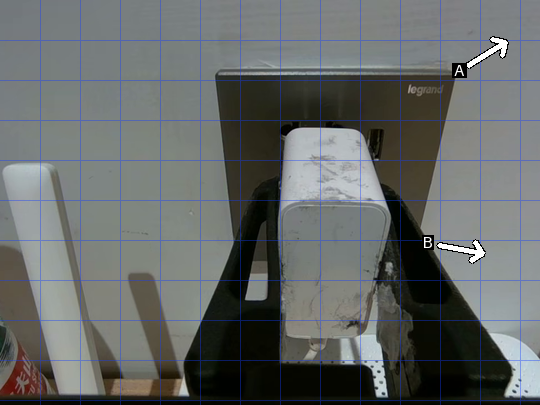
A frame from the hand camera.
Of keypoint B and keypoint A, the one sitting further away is keypoint B.
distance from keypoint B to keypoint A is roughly 0.099 m
